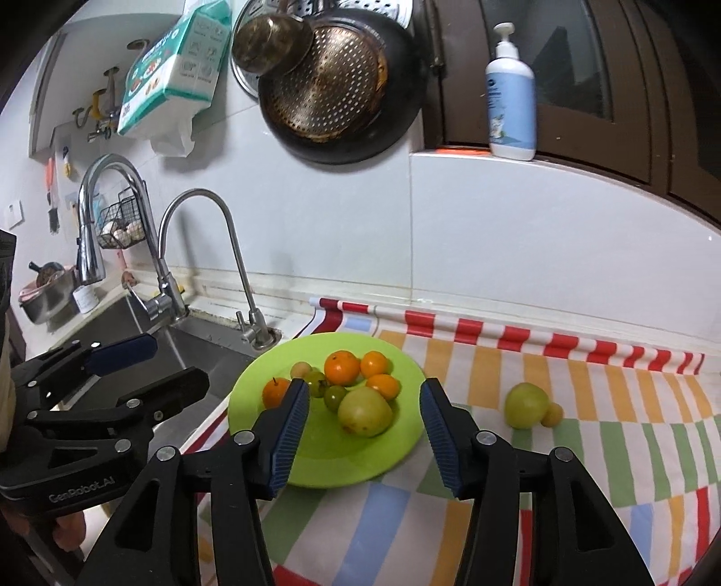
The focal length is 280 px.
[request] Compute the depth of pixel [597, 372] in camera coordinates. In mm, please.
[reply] 278
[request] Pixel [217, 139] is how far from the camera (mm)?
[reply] 363
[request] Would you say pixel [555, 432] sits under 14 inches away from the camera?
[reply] yes
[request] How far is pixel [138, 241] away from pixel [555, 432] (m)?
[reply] 0.892
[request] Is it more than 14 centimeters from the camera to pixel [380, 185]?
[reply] yes
